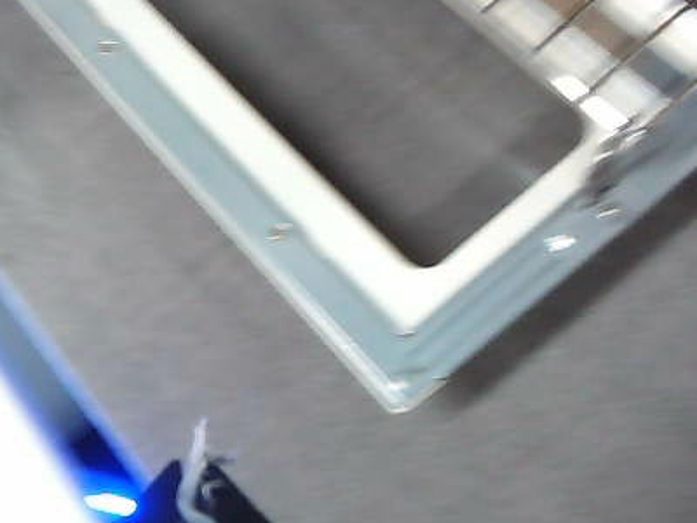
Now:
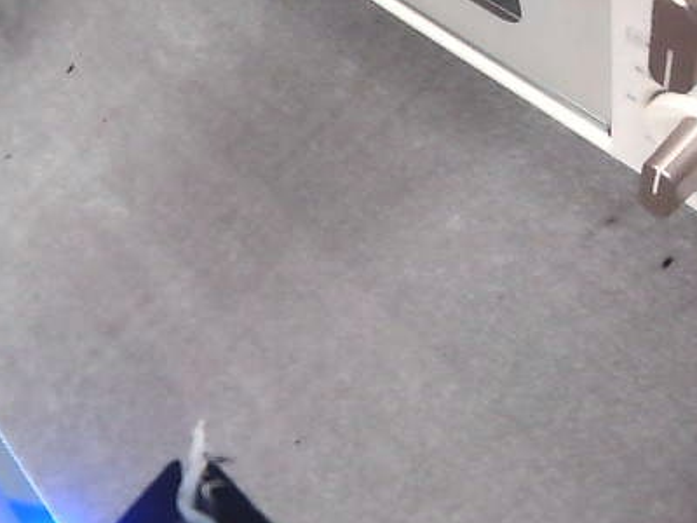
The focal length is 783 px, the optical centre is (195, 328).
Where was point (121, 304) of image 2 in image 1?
[203, 236]
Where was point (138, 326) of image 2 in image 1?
[222, 261]
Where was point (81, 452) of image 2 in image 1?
[156, 384]
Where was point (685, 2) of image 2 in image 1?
out of view
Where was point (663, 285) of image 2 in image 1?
out of view
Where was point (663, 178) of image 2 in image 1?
out of view
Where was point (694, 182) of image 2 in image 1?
out of view
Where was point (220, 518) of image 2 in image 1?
on the gripper
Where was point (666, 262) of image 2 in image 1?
out of view
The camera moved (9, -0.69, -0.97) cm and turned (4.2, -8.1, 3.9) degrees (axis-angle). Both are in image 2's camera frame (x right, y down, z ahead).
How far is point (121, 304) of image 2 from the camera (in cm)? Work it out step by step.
Match in image 1: (203, 236)
Lens distortion: small
With the camera's turn undone = (203, 236) rotated by (-4.2, 8.1, -3.9) degrees = (310, 289)
Parallax in x = 310 − 121 = 189 px
Pixels from centre = 310 − 195 = 115 px
Depth = (focal length × move right − pixels from centre × move ahead) / parallax = (783 × 9 − 115 × (-0.97)) / 189 = (7047 − (-111.55)) / 189 = 7158.55 / 189 = 37.9 cm
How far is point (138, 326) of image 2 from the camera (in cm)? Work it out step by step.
Match in image 1: (222, 261)
Lens distortion: small
With the camera's turn undone = (222, 261) rotated by (-4.2, 8.1, -3.9) degrees = (331, 313)
Parallax in x = 331 − 138 = 193 px
Pixels from centre = 331 − 195 = 136 px
Depth = (focal length × move right − pixels from centre × move ahead) / parallax = (783 × 9 − 136 × (-0.97)) / 193 = (7047 − (-131.92)) / 193 = 7178.92 / 193 = 37.2 cm
